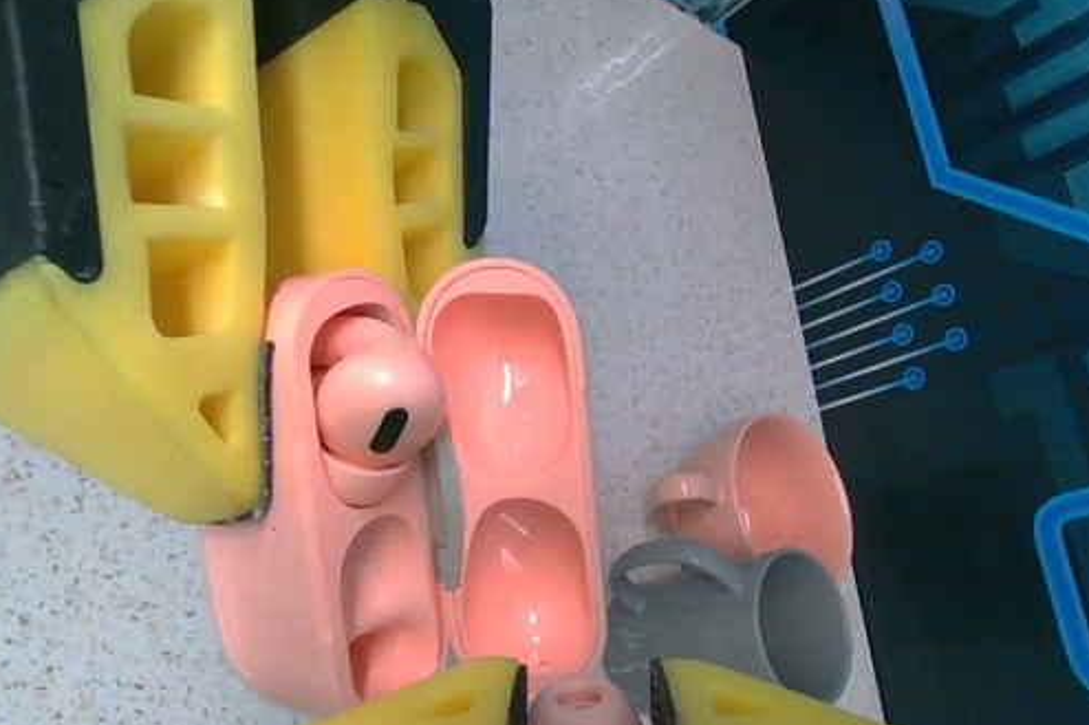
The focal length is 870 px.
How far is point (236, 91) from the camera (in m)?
0.094
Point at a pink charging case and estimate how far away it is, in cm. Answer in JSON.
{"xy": [338, 615], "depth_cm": 10.5}
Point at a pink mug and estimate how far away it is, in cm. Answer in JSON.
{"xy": [759, 492], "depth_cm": 57.3}
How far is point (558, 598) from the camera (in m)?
0.119
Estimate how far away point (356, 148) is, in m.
0.112
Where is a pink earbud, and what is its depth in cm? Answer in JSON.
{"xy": [378, 384], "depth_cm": 9.9}
